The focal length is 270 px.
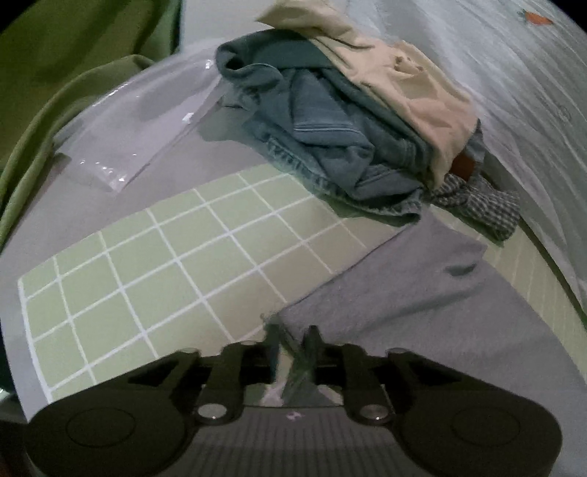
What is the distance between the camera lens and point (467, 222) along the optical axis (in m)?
0.292

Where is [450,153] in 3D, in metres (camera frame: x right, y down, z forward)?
(0.169, -0.127, 0.239)

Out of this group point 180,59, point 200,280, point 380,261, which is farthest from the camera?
point 180,59

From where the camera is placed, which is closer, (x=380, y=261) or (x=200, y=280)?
(x=200, y=280)

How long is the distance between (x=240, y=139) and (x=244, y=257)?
0.512ft

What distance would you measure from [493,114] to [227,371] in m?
0.502

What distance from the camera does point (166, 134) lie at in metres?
0.244

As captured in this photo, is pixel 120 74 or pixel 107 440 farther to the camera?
pixel 120 74

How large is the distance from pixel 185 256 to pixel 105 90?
263 millimetres

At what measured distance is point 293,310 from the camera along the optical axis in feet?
0.579

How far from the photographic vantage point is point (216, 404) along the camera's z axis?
0.205 feet

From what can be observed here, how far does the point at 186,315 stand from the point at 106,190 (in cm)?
14.3

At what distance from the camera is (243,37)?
8.01 inches

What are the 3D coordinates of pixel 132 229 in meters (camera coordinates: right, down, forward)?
(-0.121, -0.033, 0.181)

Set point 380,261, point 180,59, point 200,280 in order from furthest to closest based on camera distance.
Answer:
point 180,59 > point 380,261 > point 200,280

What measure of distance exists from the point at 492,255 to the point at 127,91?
1.563 ft

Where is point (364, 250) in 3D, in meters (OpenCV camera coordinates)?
(0.059, -0.018, 0.222)

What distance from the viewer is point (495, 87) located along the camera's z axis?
27.5 cm

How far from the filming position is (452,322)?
0.654 feet

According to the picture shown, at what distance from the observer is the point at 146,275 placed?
16.5 cm

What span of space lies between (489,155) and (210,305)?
46.7 cm

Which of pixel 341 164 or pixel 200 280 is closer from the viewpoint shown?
pixel 200 280

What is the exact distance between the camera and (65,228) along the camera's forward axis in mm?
166
